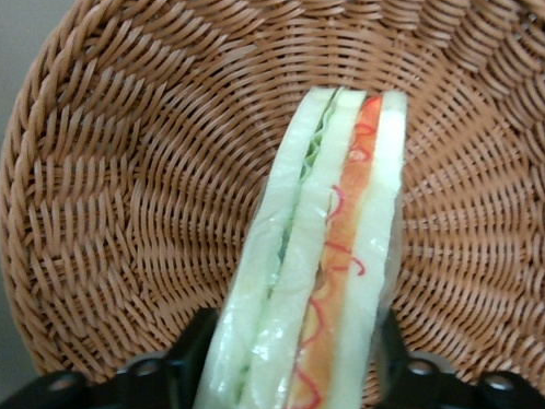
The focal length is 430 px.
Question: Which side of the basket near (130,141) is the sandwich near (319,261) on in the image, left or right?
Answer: right

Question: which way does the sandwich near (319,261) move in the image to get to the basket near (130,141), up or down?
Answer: up

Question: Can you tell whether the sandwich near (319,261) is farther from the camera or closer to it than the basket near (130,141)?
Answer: closer

